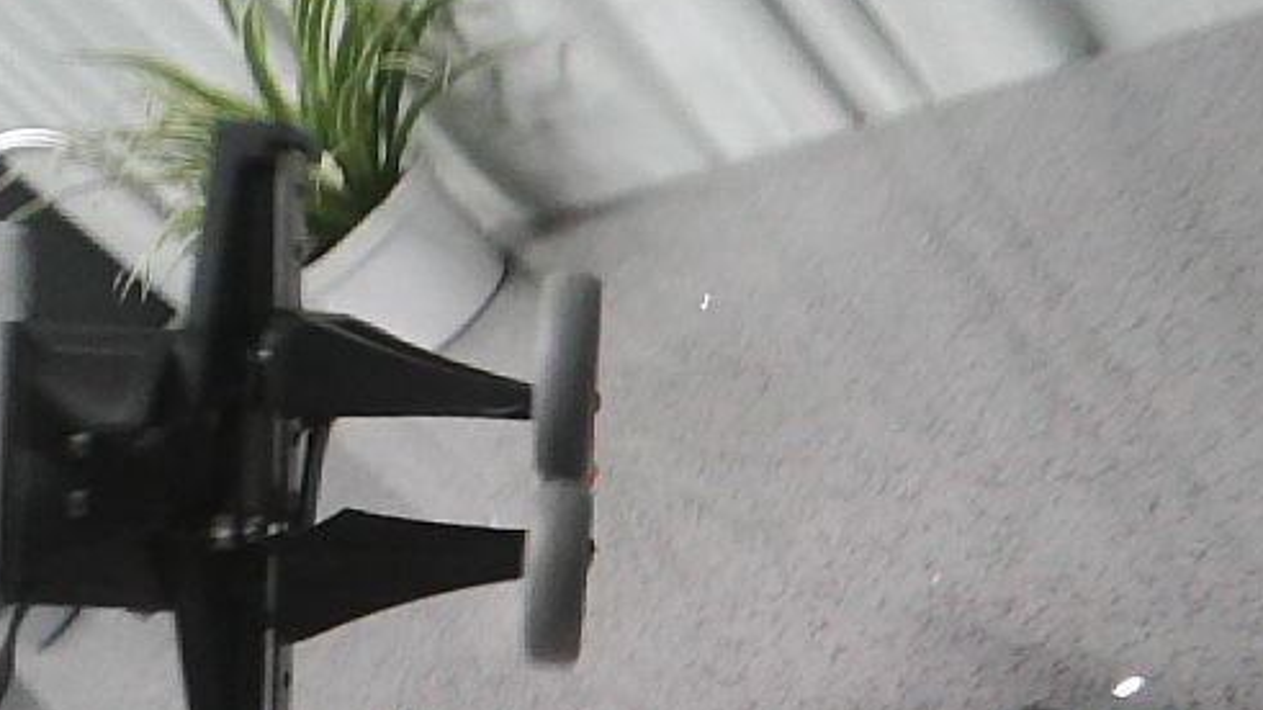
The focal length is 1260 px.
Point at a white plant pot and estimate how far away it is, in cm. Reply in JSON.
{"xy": [417, 268], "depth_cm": 115.6}
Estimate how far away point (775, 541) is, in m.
0.591
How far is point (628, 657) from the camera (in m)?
0.607
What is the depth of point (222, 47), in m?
1.251
